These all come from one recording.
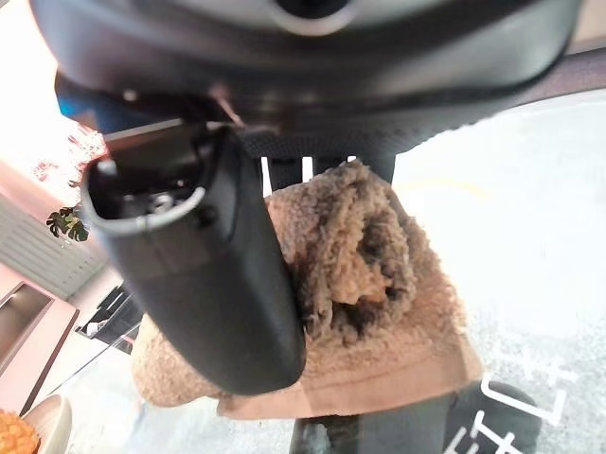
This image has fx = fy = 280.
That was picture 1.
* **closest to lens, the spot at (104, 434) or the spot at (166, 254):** The spot at (166, 254).
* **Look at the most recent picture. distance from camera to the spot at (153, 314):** 0.071 meters.
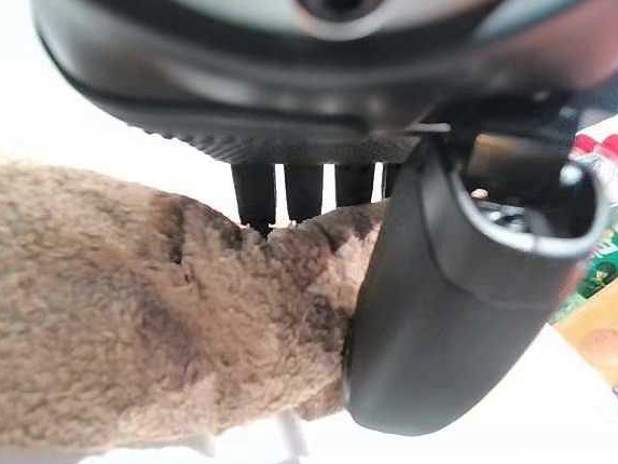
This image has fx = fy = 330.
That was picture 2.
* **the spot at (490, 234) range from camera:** 0.052 meters.
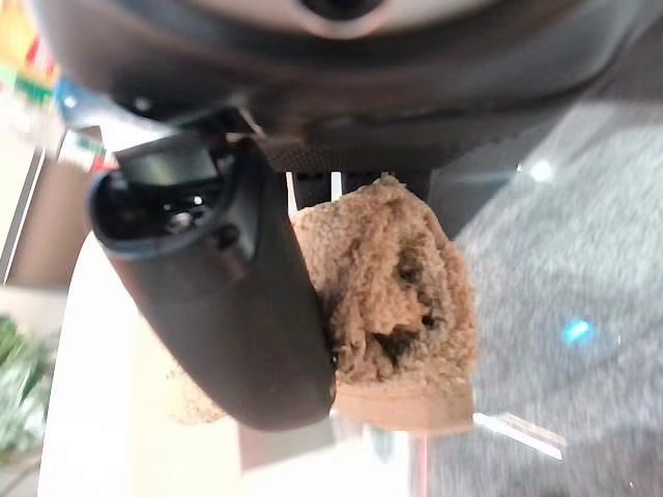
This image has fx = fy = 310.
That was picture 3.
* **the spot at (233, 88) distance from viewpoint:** 0.048 meters.
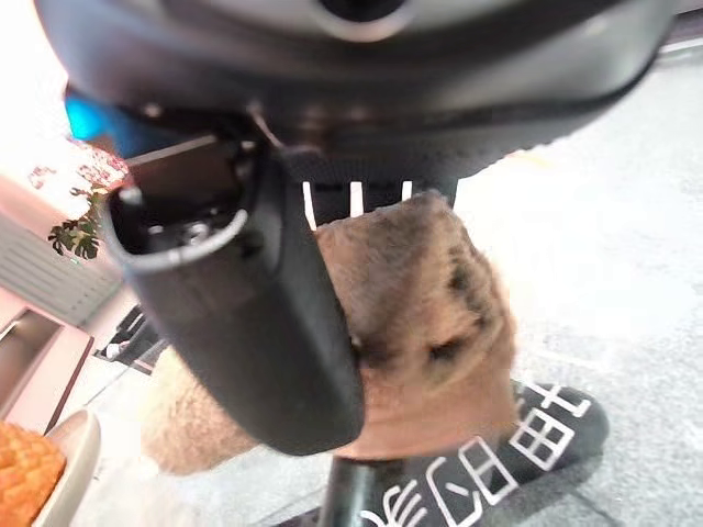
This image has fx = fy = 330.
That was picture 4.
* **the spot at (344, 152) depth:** 0.060 meters.
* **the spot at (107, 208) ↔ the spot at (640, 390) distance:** 0.534 meters.
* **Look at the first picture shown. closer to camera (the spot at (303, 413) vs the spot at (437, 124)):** The spot at (437, 124).
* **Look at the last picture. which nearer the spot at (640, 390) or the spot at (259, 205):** The spot at (259, 205).
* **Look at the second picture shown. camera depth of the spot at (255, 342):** 0.083 meters.
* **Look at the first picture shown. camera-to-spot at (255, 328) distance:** 0.077 meters.
